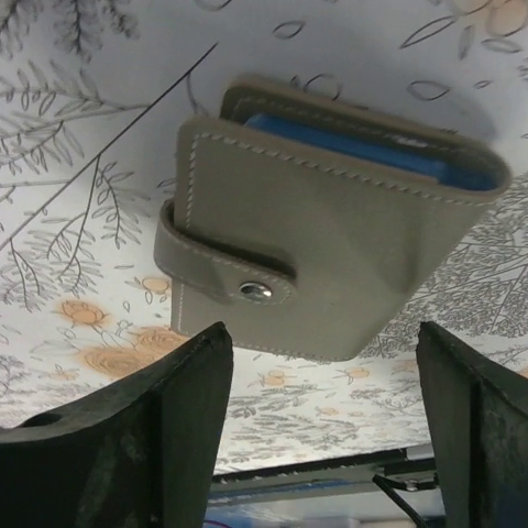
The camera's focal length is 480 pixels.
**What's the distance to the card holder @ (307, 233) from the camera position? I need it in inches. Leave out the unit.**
4.8

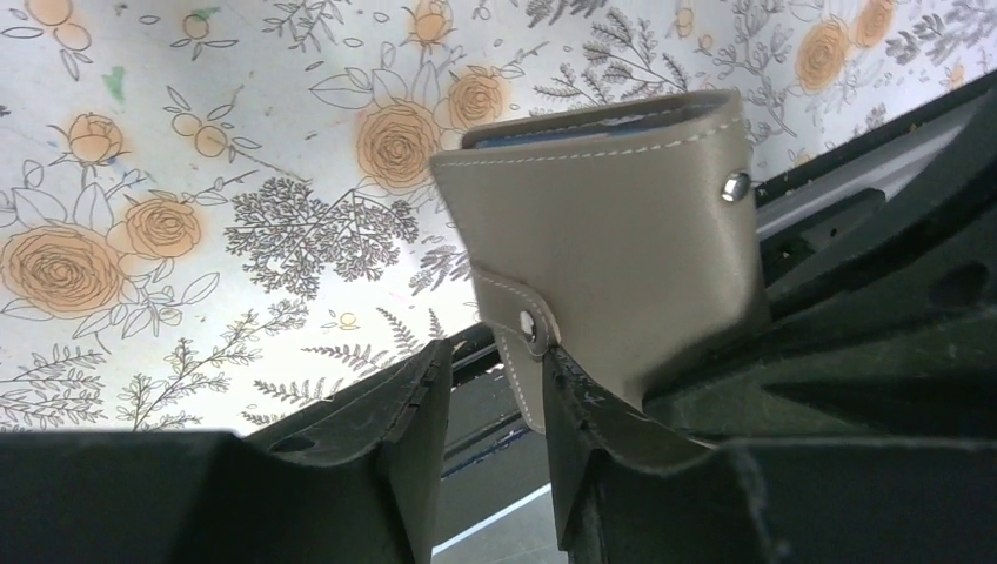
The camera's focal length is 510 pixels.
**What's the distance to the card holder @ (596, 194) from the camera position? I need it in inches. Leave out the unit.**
4.0

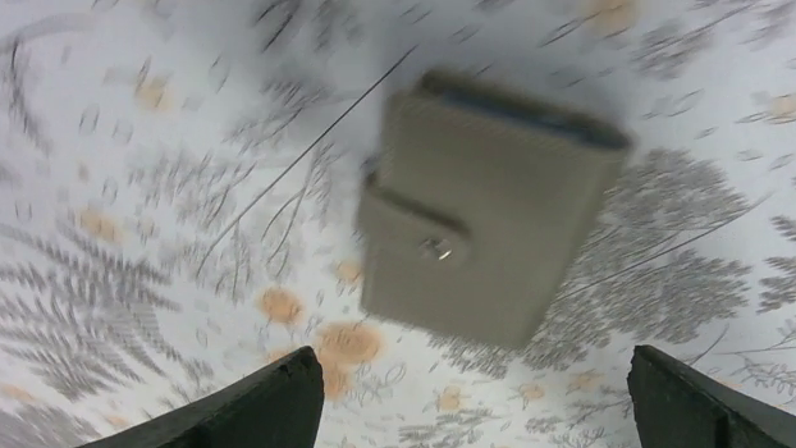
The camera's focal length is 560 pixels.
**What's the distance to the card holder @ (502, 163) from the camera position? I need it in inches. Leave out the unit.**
7.0

